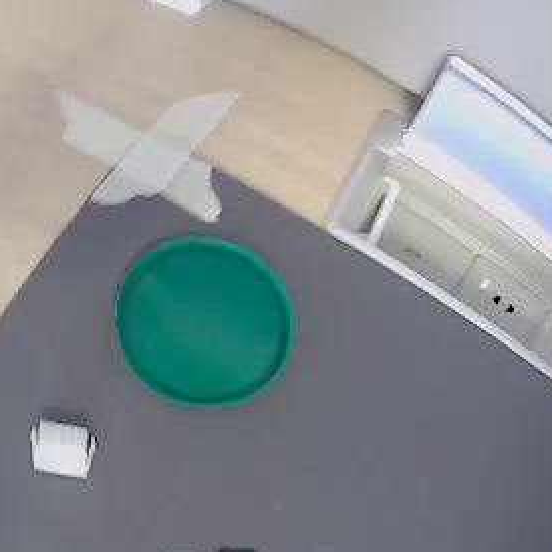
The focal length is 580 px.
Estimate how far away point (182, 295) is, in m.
0.284
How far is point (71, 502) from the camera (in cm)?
23.6
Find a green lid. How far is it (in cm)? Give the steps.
Position in the image: (206, 311)
Endpoints: (117, 321), (291, 321)
Size in the image = 291 - 117 = 174 px
True size: about 8.5 cm
Distance from the camera = focal length * true size / size in the image = 580 * 8.5 / 174 = 28.3 cm
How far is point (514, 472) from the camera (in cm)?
27.2
